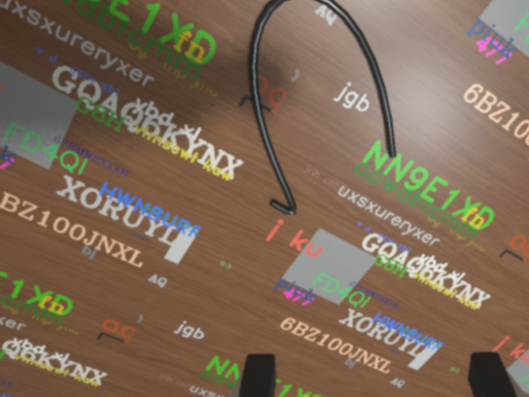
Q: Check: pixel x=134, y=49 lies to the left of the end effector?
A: Yep.
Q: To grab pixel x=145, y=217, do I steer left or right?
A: Left.
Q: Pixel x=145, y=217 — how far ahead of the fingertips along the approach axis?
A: About 273 mm.
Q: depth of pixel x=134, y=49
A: About 344 mm.
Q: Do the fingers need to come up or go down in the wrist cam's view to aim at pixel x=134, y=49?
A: Up.
